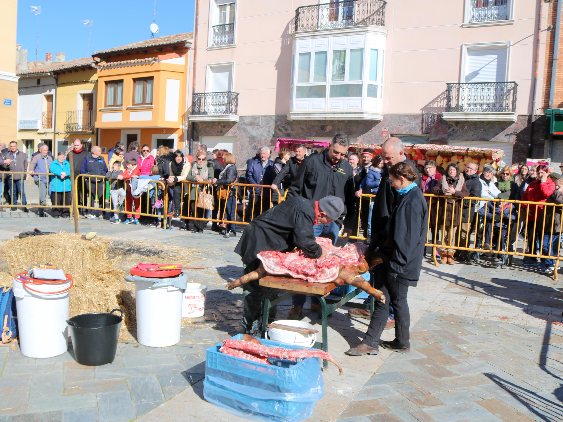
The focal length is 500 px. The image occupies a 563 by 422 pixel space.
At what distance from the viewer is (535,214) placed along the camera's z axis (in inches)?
335

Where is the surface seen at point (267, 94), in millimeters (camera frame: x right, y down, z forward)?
(-640, -5468, 23248)

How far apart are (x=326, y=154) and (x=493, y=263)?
484cm

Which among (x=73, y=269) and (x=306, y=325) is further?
(x=73, y=269)

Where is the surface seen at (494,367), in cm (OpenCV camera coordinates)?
(188, 138, 439)

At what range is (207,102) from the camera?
81.8 ft

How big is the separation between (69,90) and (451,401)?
3246 cm

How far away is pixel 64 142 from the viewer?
32089 millimetres

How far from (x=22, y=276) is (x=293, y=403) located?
99.8 inches

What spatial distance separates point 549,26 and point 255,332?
17.5 meters

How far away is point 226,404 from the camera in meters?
3.44

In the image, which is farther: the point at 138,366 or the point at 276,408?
the point at 138,366

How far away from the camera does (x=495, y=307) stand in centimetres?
635

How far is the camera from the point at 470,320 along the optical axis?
5.74 m

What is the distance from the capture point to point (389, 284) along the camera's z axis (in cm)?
469

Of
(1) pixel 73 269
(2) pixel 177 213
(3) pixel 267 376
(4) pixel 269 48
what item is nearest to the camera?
(3) pixel 267 376

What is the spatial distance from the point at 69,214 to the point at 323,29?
44.9 feet

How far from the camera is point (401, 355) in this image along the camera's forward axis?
4.62m

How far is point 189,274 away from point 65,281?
3.07m

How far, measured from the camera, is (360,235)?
10020 mm

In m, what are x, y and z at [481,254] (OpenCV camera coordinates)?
(3.89, 0.85, 9.67)

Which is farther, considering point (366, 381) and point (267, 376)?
point (366, 381)

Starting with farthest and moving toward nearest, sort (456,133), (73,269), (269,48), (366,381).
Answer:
(269,48), (456,133), (73,269), (366,381)
